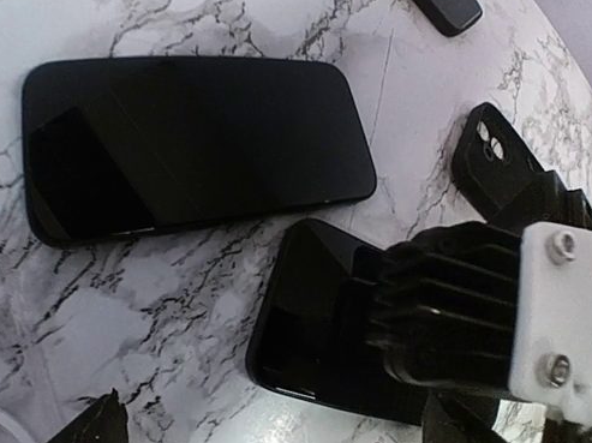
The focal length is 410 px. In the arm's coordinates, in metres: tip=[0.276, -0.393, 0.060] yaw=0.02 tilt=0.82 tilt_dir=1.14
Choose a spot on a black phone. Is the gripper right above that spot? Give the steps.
Black phone: pixel (141, 145)
Where the gripper would land: (216, 391)
Offset right in the image ≈ -0.033 m
Offset up in the image ≈ 0.087 m
Image right, in the arm's axes = (cos(yaw), sin(yaw)) = (cos(0.02), sin(0.02)) = (1.000, 0.020)
Image up, in the arm's axes = (-sin(yaw), cos(yaw)) = (-0.020, 1.000)
Move = offset right × image right + offset up × image up = -0.033 × (1.000, 0.020) + 0.087 × (-0.020, 1.000) = (-0.035, 0.086) m
New position = tip + move = (0.276, -0.393) + (-0.035, 0.086) = (0.241, -0.307) m
Length of the move = √((-0.035)² + 0.086²) = 0.093 m
Lined up (within 0.02 m)? 0.093 ≥ 0.02, so no
